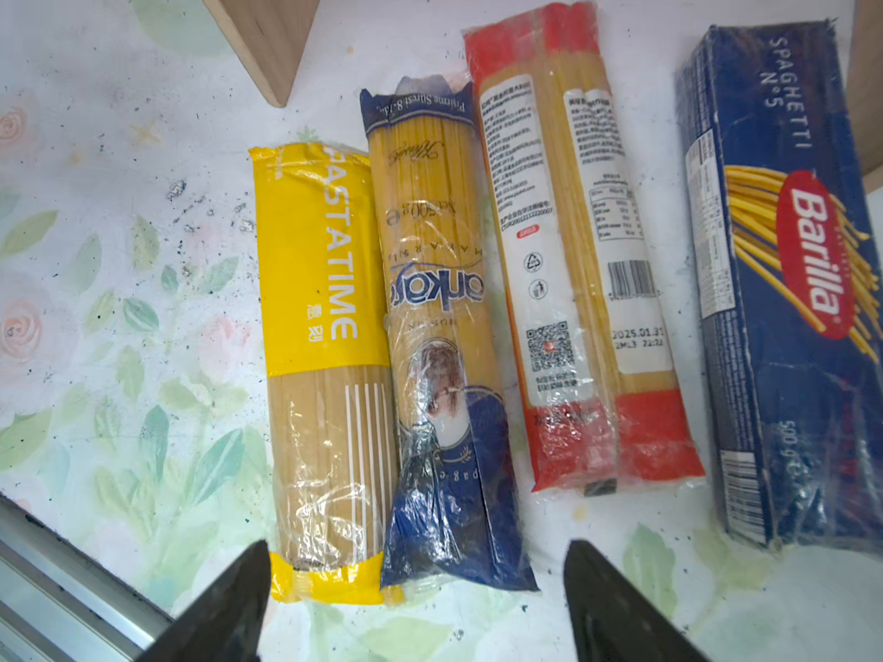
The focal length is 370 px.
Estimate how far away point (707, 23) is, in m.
0.25
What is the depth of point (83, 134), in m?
0.31
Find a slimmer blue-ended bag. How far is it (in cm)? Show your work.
Pixel: (452, 529)
Opposite edges: (397, 93), (458, 577)
Size in pixels = sqrt((458 - 397)**2 + (577 - 93)**2) = 488 px
True size ~ 26.6 cm
Depth = focal length * true size / size in pixels = 370 * 26.6 / 488 = 20.2 cm
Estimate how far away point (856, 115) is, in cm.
21.8
